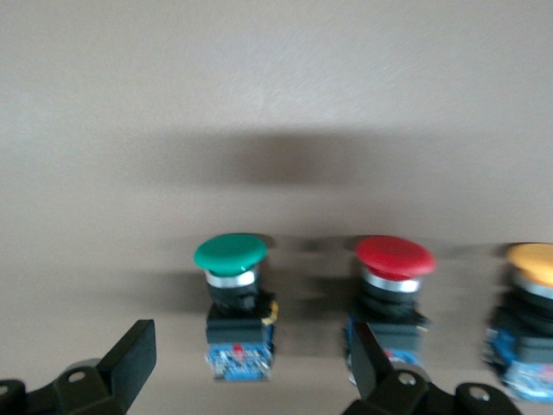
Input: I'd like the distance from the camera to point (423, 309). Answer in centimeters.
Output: About 20.1 cm.
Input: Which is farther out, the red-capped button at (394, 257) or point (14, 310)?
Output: Point (14, 310).
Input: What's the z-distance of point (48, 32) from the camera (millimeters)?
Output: About 180 mm.
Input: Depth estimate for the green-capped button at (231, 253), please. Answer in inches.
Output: About 7.0 in.
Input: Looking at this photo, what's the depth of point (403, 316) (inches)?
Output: About 6.9 in.
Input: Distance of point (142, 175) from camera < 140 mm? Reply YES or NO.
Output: NO.
